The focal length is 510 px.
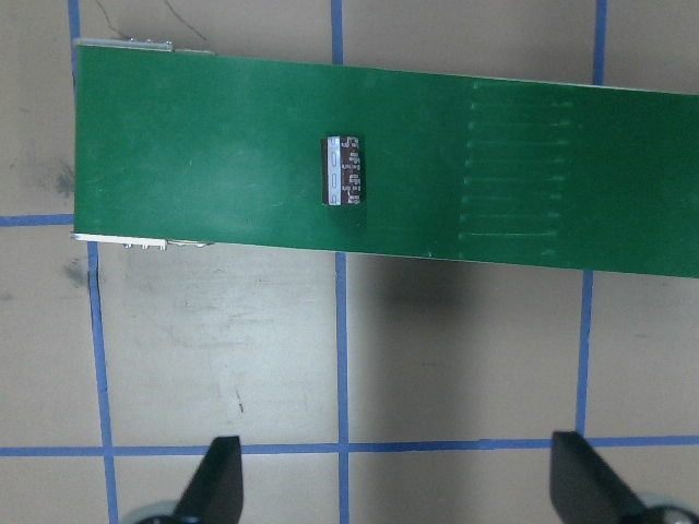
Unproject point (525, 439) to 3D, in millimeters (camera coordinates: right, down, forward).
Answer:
(176, 183, 519)

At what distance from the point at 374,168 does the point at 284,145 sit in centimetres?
7.6

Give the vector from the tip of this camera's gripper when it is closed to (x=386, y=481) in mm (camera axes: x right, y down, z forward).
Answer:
(21, 171, 363)

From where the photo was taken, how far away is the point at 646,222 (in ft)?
1.398

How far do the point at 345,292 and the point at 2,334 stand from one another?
345mm

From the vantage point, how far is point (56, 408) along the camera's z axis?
20.14 inches

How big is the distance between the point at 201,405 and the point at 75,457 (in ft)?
0.469

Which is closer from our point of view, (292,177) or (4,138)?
(292,177)

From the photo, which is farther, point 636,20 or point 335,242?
point 636,20

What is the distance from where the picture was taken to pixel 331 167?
15.71 inches

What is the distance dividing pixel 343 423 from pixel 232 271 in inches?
7.51

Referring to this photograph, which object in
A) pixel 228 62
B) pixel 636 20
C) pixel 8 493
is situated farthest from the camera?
pixel 8 493

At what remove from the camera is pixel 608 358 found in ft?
1.671

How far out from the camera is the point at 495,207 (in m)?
0.424

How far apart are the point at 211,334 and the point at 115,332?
0.096 metres

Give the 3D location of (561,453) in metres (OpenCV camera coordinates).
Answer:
(0.057, 0.053, 0.138)

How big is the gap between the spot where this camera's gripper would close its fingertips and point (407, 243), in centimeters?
27.6

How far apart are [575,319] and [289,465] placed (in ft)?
1.067

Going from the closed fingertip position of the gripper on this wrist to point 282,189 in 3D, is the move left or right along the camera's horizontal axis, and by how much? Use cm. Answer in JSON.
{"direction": "left", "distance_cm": 7.1}

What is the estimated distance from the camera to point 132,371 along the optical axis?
1.666ft

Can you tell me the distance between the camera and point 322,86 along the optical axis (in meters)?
0.411

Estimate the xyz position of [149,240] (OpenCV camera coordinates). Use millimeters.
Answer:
(-170, -17, 420)

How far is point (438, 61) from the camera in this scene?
18.74 inches

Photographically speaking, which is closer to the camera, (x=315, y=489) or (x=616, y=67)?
(x=616, y=67)

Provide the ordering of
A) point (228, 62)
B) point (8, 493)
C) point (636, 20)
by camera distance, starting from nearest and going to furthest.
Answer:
point (228, 62) < point (636, 20) < point (8, 493)

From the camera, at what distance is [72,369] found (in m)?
0.507

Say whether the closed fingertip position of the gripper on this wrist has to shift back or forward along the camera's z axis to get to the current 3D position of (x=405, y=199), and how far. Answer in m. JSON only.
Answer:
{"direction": "forward", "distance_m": 0.261}
